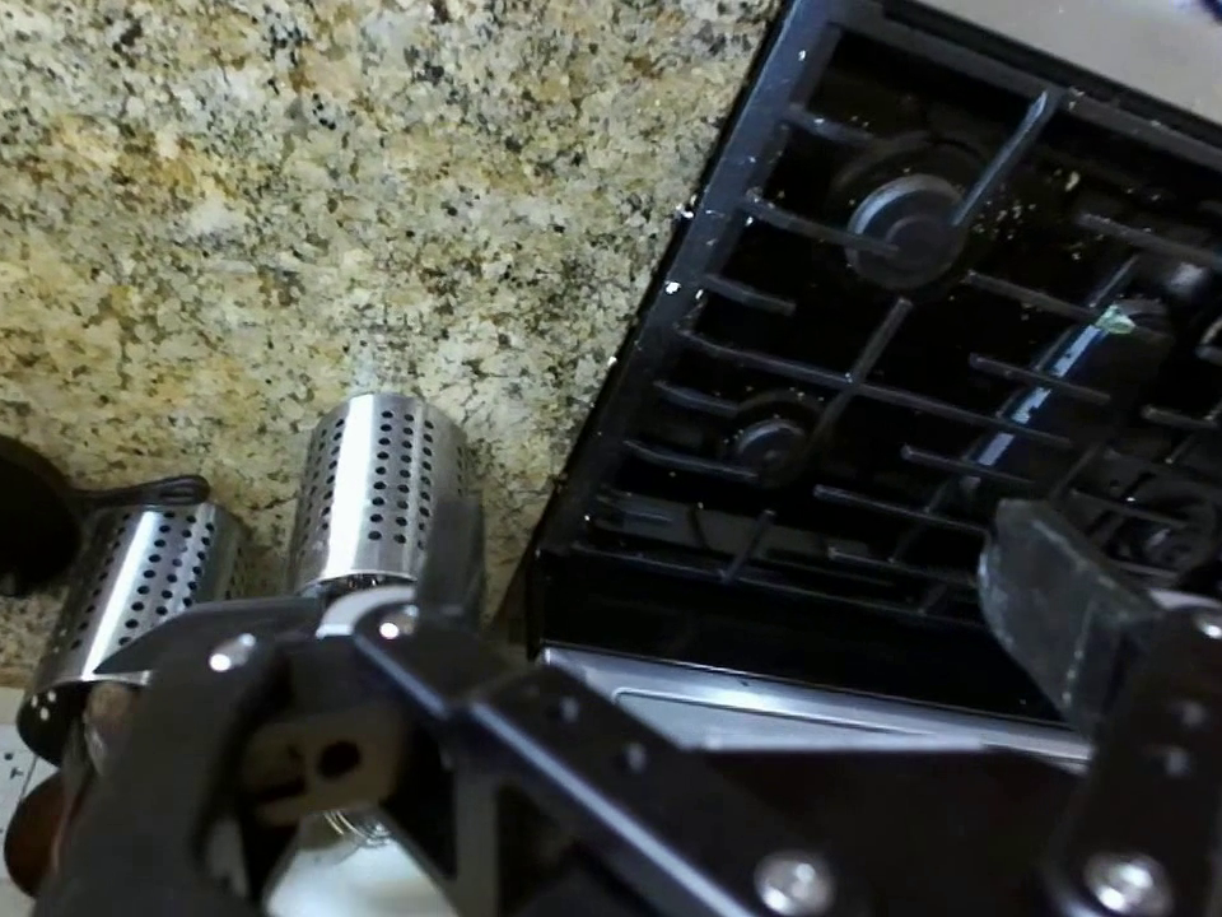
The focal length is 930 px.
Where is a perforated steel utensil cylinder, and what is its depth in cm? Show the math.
Pixel: (161, 562)
Endpoints: (29, 688), (215, 505)
Size in pixels = √((215 - 29)² + (688 - 505)²) = 261 px
Real size ≈ 17.5 cm
Depth = focal length × real size / size in pixels = 930 × 17.5 / 261 = 62.4 cm
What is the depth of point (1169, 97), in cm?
56.7
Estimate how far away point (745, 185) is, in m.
0.579
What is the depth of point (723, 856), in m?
0.071
